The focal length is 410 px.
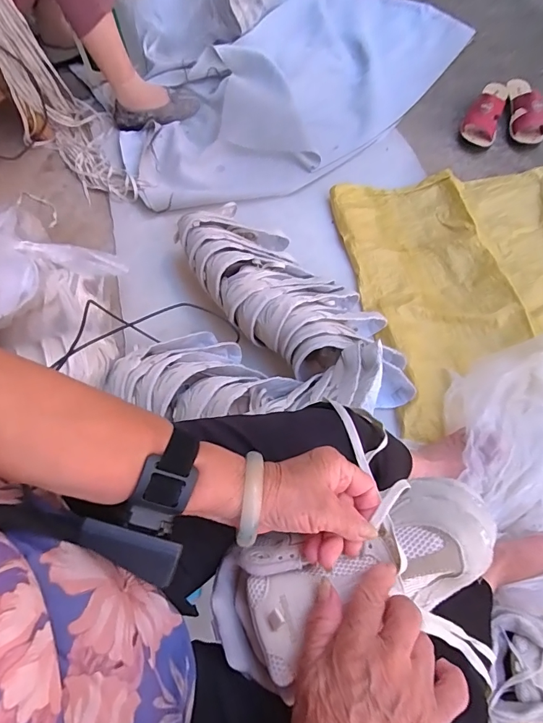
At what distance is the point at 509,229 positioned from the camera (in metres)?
0.96

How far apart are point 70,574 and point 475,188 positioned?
1111 mm

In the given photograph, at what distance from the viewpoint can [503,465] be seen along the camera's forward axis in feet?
2.15

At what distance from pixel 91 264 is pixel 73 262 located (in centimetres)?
3.3

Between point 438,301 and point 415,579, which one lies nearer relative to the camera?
point 415,579

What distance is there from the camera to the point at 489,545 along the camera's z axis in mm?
332

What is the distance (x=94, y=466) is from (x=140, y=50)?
1.33 meters

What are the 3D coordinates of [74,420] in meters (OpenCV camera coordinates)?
(-0.123, 0.037, 0.257)

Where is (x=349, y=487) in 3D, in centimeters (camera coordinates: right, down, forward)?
(6.1, 9.9, 32.3)

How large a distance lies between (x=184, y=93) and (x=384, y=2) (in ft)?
2.46

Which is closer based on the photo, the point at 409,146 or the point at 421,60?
the point at 409,146

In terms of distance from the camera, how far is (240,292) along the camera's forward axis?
0.75 metres

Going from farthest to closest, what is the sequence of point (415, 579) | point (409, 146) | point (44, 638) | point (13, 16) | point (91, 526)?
point (409, 146)
point (13, 16)
point (415, 579)
point (91, 526)
point (44, 638)

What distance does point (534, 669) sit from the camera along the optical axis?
0.54 metres

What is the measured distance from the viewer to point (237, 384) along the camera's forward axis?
2.248 ft

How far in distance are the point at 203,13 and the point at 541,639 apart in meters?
1.55

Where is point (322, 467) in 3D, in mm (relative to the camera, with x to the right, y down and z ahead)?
(38, 78, 304)

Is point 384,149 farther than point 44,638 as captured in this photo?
Yes

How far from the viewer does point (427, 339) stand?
32.26 inches

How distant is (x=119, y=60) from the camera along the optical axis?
0.99 meters

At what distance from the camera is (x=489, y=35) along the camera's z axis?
4.073 ft

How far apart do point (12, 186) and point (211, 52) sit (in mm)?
630

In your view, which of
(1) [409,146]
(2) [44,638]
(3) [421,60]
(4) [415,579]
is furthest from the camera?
(3) [421,60]
